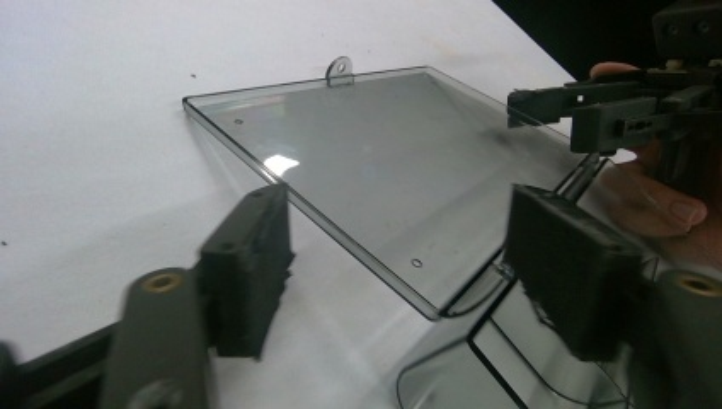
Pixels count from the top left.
depth to the point at (361, 67) = 23.4 cm
the point at (363, 280) or the point at (157, 40) in front = the point at (363, 280)
lens-to-point at (494, 322) distance = 15.7 cm
